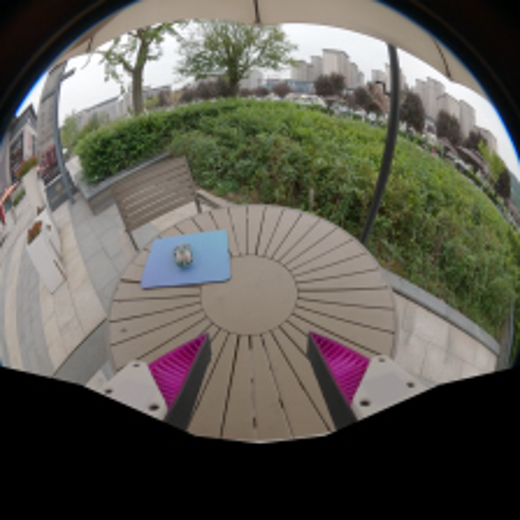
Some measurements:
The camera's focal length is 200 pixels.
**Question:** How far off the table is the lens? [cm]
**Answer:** Approximately 41.4 centimetres.

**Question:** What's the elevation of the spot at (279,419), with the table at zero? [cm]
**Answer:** Approximately 0.0 centimetres.

